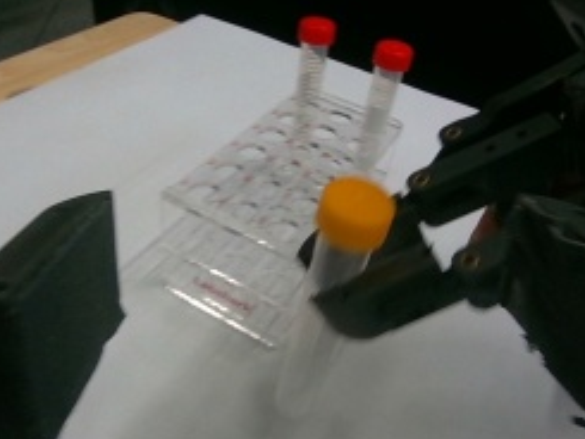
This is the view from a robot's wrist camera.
**Question:** Depth of the orange cap near (354, 213) from the viewer? Round it. Say it as you would aloud. If it isn't there, say 'missing'.
**Answer:** Fourteen centimetres.

**Question:** depth of the surface at (519, 89)
Round it. Say it as you would aloud.
**Answer:** Eighteen centimetres.

**Question:** Would you say the surface at (313, 39) lies more than 44 centimetres from where the camera is?
**Answer:** No.

